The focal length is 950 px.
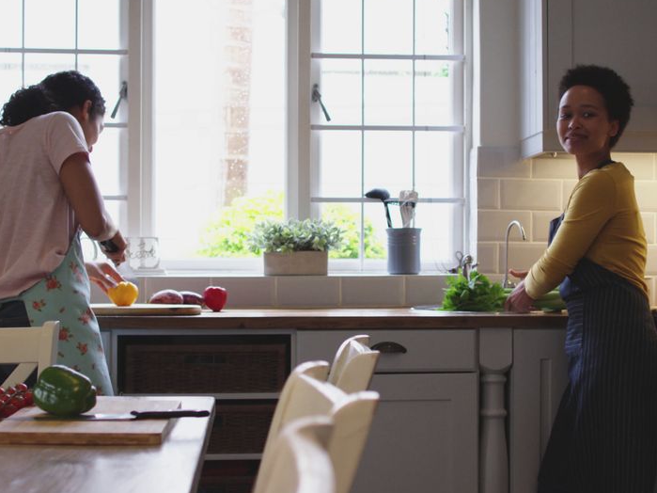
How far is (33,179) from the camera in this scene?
7.95ft

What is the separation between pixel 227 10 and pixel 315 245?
3.49 ft

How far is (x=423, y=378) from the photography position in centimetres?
306

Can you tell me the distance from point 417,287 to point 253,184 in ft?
2.63

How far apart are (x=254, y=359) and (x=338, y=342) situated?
28 centimetres

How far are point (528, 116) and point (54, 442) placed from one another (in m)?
2.52

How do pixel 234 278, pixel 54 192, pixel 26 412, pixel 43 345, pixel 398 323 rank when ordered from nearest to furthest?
pixel 26 412 < pixel 43 345 < pixel 54 192 < pixel 398 323 < pixel 234 278

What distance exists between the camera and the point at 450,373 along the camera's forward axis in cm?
307

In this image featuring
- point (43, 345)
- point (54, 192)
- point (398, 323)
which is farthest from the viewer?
point (398, 323)

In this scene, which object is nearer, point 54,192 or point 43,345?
point 43,345

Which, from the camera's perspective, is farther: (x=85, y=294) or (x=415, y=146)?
(x=415, y=146)

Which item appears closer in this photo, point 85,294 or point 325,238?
point 85,294

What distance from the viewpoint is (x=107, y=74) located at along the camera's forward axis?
12.5 ft

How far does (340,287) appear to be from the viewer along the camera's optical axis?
12.0 ft

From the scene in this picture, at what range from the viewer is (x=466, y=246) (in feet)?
12.7

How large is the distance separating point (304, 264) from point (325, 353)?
60 centimetres

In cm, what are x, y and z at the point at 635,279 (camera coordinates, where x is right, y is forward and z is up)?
(88, 269, -10)

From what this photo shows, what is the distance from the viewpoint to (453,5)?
3.91 metres

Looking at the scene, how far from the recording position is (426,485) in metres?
3.05

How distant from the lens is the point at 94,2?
3.83m

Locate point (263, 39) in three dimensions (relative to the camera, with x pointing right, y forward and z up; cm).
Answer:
(-27, 390, 85)

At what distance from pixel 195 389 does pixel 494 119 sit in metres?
1.58

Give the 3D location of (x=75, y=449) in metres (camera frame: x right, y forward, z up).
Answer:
(-0.37, 1.41, -0.30)
